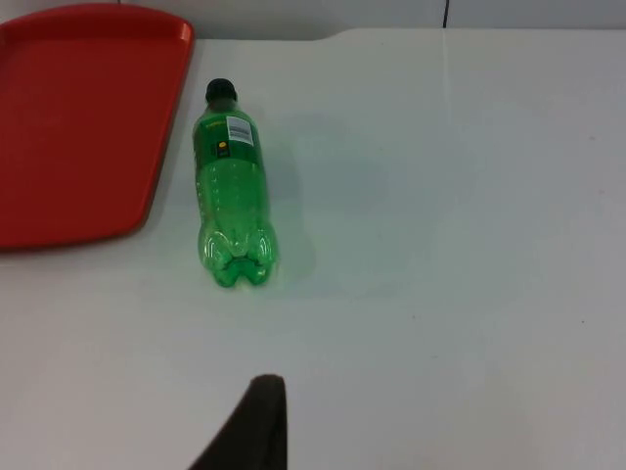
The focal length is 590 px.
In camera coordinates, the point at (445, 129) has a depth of 60.0 centimeters.
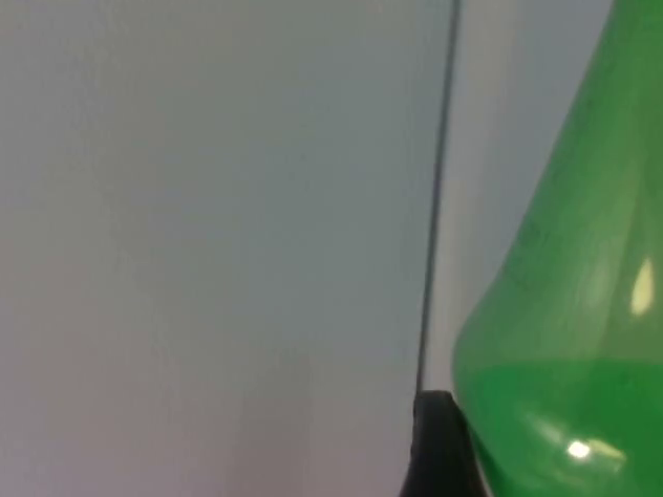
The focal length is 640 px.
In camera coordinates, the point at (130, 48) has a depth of 19.6 centimeters.
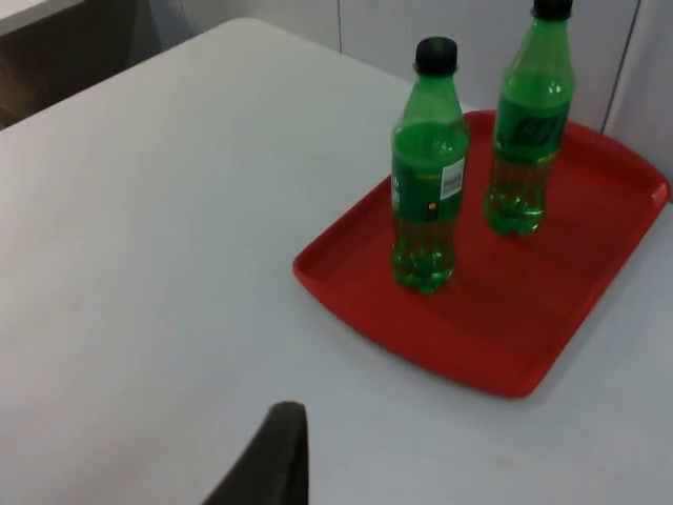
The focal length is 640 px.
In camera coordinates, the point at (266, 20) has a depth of 101.7 centimeters.
